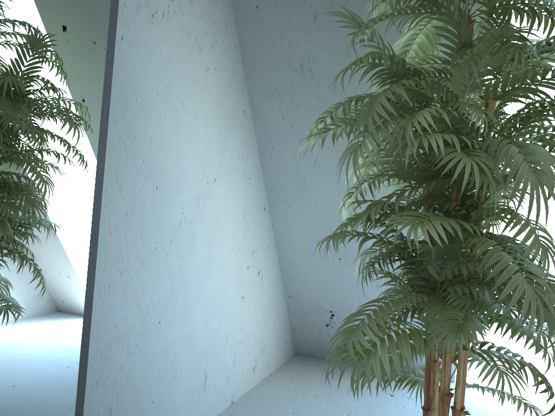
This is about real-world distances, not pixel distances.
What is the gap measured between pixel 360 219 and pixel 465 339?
46 centimetres

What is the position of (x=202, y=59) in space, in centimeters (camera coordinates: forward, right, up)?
(202, -32, 62)

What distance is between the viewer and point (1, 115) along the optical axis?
1171 mm

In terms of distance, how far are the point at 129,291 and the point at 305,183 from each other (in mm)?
1286

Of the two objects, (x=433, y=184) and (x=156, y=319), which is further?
(x=156, y=319)

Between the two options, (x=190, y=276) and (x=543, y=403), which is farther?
(x=543, y=403)

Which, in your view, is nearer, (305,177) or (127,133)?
(127,133)

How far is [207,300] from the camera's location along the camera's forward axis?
221 centimetres

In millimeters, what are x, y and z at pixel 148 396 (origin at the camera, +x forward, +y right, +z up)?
(1814, -488, -711)

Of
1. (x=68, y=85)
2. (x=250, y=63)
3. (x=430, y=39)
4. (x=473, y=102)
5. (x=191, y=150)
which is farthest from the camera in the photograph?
(x=250, y=63)

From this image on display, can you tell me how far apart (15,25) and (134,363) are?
1149 millimetres

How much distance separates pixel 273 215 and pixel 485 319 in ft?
5.79

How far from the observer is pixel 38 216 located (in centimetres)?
130

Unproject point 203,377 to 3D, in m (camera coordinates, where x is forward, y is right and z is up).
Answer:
(2.23, -0.34, -0.79)

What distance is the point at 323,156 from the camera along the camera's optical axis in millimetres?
2544

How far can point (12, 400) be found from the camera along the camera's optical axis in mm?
1258

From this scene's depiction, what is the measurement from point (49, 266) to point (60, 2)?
0.73m

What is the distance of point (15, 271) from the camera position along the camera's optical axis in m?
1.24

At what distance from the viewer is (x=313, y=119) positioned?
244 centimetres

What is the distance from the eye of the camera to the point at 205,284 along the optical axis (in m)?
2.18

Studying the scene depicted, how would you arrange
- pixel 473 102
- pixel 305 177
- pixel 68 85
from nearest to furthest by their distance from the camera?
pixel 68 85
pixel 473 102
pixel 305 177

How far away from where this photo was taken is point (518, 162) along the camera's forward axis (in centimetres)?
103

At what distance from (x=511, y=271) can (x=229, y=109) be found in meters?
1.56
